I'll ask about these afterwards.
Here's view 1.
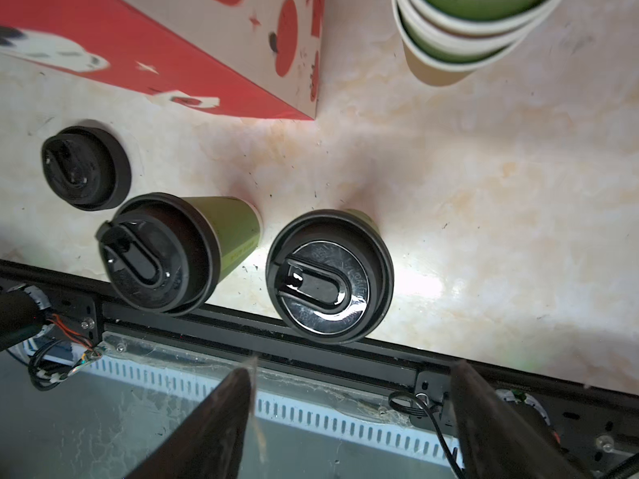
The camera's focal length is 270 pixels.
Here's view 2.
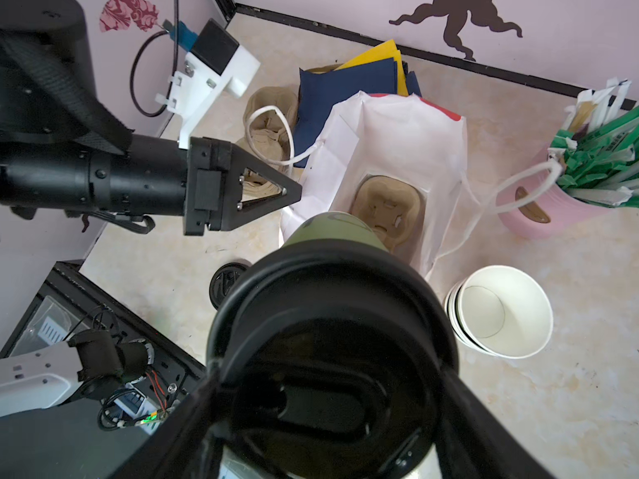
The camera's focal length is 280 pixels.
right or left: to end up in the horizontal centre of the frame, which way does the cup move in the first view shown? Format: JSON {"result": "right"}
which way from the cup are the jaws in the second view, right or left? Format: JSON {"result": "left"}
